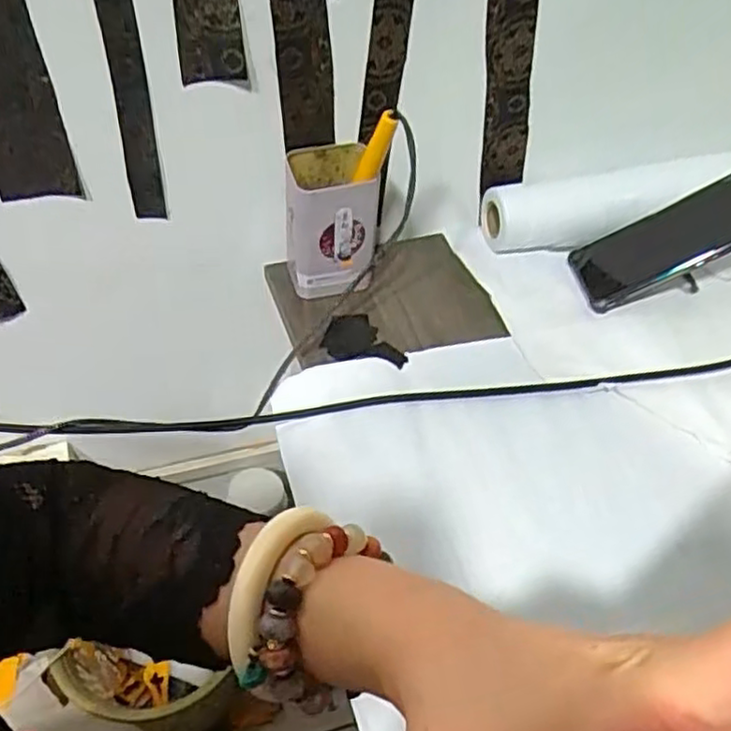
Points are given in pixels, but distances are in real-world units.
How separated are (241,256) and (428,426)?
0.832ft

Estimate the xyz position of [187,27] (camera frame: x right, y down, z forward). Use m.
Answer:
(-0.140, -0.262, 0.564)

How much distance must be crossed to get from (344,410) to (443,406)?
8.3 centimetres

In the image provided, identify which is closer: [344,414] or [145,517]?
[145,517]

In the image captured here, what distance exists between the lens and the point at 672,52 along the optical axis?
0.703m

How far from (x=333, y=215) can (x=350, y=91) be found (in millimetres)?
103

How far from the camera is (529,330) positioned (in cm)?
63.5

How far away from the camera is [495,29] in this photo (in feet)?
1.979

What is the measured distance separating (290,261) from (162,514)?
15.77 inches

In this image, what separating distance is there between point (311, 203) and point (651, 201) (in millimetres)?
328

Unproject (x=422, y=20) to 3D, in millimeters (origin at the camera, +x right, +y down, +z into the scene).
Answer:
(43, -265, 565)

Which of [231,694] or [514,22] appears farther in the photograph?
[231,694]

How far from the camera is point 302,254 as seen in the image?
0.621m

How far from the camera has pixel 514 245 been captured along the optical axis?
705mm

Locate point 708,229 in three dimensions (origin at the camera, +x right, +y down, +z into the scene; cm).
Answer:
(30.3, -11.8, 63.8)

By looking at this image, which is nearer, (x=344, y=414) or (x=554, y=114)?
(x=344, y=414)

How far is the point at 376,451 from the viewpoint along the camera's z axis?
0.581 m

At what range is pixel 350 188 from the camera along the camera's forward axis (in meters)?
0.576

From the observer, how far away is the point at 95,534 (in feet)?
0.983

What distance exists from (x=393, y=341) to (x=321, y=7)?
0.264 metres

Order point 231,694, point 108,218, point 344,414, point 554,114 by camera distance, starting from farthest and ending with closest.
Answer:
point 231,694, point 554,114, point 108,218, point 344,414

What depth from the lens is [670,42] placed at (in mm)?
692

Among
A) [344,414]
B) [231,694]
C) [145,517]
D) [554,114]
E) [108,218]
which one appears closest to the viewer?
[145,517]
